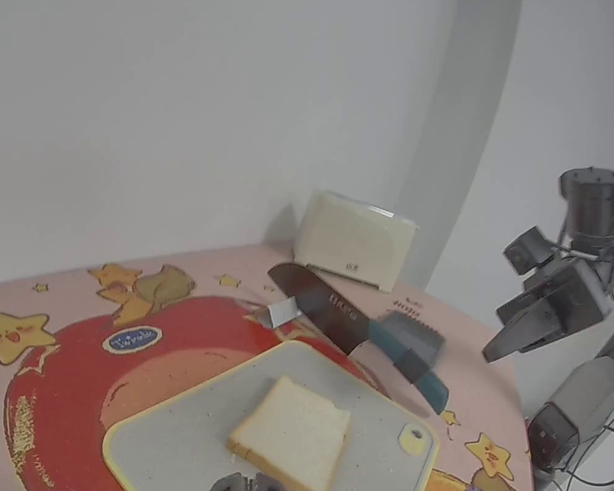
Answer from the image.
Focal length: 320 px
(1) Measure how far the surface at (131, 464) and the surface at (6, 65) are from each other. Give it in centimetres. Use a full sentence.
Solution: The Euclidean distance from the surface at (131, 464) to the surface at (6, 65) measures 37.7 centimeters.
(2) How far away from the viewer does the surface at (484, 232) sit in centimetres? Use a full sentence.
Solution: The estimated depth of the surface at (484, 232) from the camera is 135.1 centimeters.
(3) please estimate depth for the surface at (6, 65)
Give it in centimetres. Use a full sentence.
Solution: The distance between the lens and the surface at (6, 65) is 21.4 centimeters.
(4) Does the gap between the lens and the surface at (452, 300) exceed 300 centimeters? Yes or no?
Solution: no
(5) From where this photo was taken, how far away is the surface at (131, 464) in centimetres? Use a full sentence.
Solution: Relative to the camera, the surface at (131, 464) sits at a depth of 14.8 centimeters.
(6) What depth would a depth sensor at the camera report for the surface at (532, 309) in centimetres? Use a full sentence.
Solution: The z-distance from the camera to the surface at (532, 309) is 23.5 centimeters.
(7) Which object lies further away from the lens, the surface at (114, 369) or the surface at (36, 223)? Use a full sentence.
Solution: Between the surface at (114, 369) and the surface at (36, 223), the object deeper in the scene is the surface at (36, 223).
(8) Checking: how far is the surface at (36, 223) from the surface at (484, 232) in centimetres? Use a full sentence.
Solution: The surface at (36, 223) and the surface at (484, 232) are 150.2 centimeters apart.
